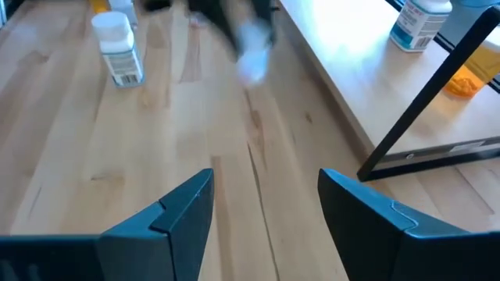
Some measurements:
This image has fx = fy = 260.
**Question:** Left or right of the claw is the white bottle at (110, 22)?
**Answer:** Should be left.

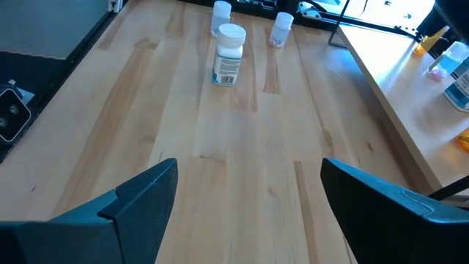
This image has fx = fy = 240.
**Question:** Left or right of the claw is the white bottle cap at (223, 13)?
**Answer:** Should be left.

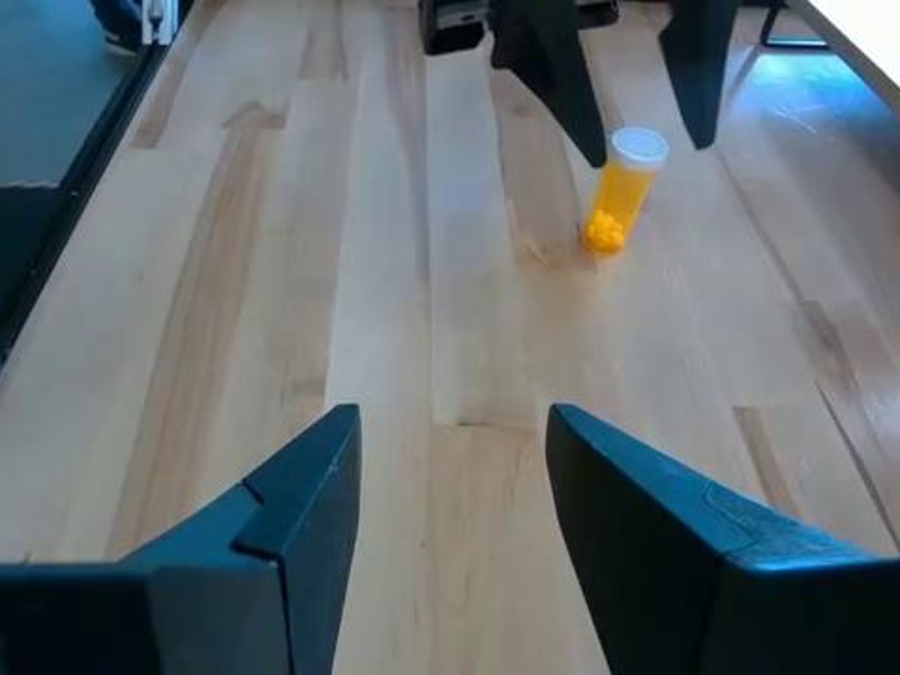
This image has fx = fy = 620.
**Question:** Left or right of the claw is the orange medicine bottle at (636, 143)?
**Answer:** Should be right.

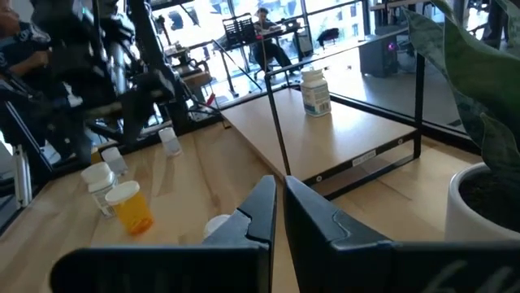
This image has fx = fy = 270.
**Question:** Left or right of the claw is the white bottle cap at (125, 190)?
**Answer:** Should be left.

